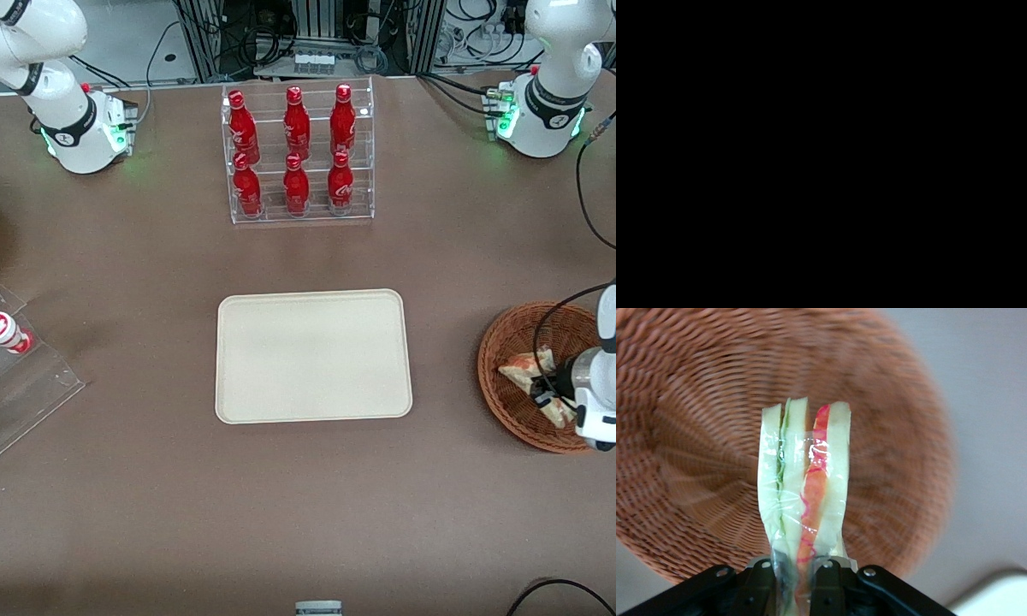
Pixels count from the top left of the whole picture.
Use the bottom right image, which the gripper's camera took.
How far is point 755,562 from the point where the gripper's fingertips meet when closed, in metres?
0.046

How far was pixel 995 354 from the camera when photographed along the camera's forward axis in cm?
18.9

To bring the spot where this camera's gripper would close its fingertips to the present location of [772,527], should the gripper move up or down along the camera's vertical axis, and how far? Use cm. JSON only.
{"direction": "up", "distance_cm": 2.3}

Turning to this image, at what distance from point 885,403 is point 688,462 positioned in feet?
0.616

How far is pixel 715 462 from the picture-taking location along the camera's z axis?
0.236 m

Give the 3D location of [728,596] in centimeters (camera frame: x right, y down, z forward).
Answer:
(-4.0, 5.6, 10.5)

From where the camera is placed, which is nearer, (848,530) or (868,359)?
(868,359)

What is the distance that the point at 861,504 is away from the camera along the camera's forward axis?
0.794 ft

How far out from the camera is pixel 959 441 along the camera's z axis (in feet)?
0.716

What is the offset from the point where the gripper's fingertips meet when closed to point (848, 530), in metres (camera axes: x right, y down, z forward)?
(0.038, 0.013, 0.091)

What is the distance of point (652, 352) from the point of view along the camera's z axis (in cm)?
18.1

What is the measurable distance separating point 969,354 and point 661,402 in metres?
0.256

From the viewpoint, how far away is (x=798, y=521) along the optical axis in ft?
0.393

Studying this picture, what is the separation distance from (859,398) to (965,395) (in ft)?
0.286

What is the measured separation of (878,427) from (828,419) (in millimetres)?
96

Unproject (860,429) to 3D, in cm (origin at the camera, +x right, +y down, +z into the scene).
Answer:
(3.1, -3.0, 21.2)

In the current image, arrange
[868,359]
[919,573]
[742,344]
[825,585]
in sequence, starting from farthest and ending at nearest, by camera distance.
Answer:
1. [919,573]
2. [742,344]
3. [868,359]
4. [825,585]

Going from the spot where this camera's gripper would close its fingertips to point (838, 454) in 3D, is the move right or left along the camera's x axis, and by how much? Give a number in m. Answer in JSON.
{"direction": "right", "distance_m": 0.020}

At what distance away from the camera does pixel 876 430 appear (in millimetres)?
209

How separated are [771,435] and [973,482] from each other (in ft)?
0.666

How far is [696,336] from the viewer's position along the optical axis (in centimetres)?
18.2

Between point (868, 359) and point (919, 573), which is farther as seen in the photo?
point (919, 573)

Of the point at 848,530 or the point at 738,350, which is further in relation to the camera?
the point at 848,530

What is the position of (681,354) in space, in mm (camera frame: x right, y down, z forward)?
(-110, -86, 193)

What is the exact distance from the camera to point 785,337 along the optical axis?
0.182 m

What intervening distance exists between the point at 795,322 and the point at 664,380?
12.5 cm

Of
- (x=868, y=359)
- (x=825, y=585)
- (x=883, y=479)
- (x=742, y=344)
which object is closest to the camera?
(x=825, y=585)
